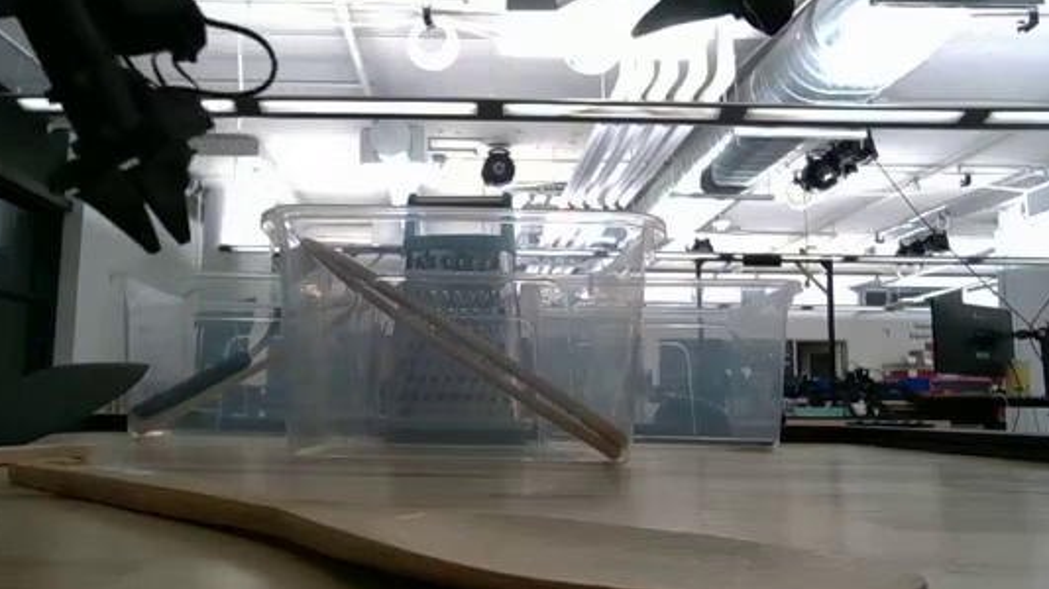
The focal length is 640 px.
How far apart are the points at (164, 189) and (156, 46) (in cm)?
13.0
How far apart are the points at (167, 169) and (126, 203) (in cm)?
6.6
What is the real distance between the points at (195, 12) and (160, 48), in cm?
4.3
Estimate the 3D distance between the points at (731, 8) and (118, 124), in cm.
47.8
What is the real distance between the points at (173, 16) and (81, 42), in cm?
8.3
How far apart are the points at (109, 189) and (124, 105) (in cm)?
8.0
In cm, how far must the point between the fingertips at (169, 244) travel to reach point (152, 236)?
2.5
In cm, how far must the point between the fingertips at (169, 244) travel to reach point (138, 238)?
2.9
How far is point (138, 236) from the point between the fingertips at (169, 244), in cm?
2.9
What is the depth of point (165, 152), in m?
0.51
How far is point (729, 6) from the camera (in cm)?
46.6
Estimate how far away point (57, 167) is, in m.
0.55
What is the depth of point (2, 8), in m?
0.48
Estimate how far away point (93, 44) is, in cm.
49.9
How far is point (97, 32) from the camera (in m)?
0.50
